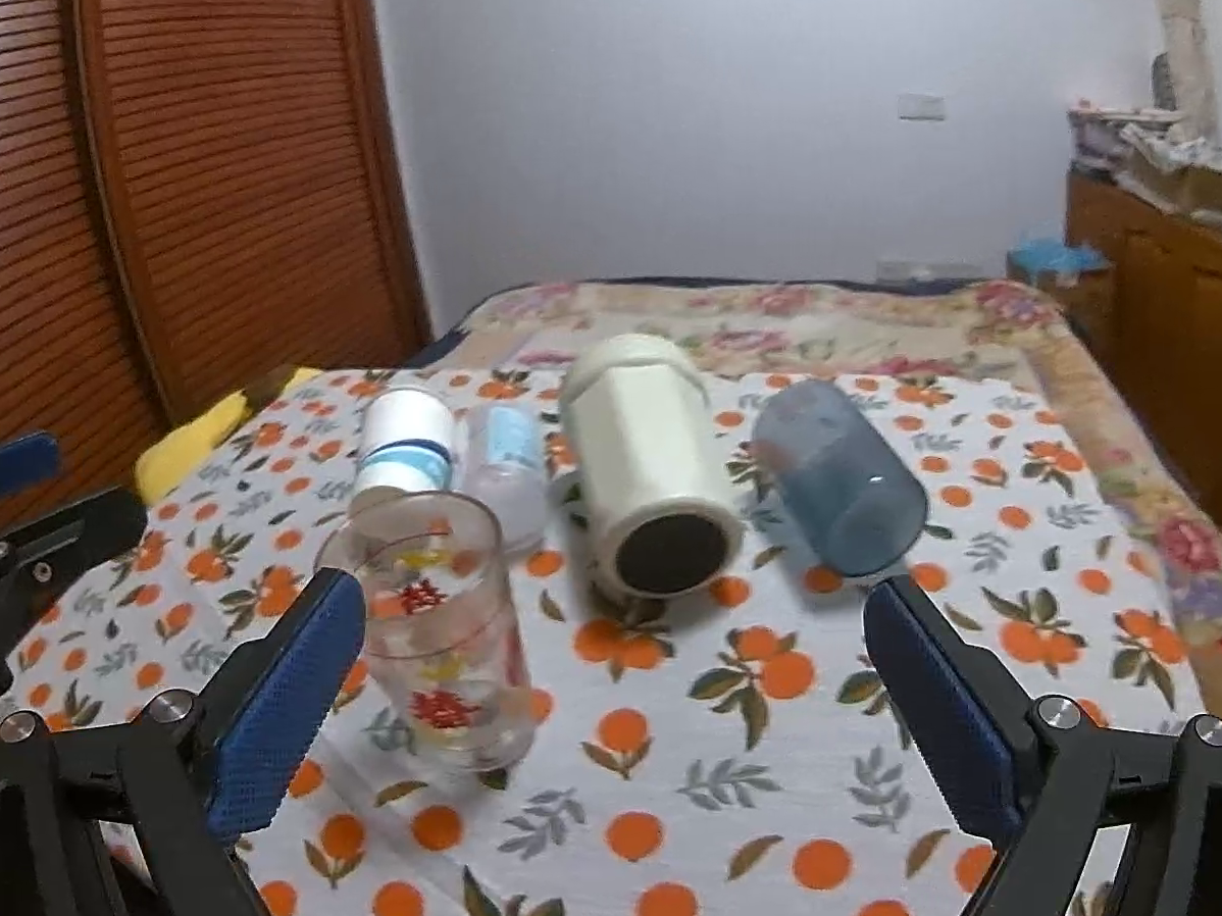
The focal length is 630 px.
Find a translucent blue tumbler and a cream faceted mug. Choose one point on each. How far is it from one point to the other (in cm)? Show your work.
Translucent blue tumbler: at (836, 482), depth ≈ 28.4 cm
Cream faceted mug: at (648, 477), depth ≈ 27.6 cm
Gap across the image ≈ 9.1 cm
Depth gap = 28.4 - 27.6 = 0.8 cm
Distance = sqrt(gap across the image^2 + depth gap^2) = sqrt(9.1^2 + 0.8^2) = 9.1 cm
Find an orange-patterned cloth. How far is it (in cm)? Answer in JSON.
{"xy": [683, 804], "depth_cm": 20.0}
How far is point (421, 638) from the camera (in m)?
0.17
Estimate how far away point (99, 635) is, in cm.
27.5
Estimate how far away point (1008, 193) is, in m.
1.85
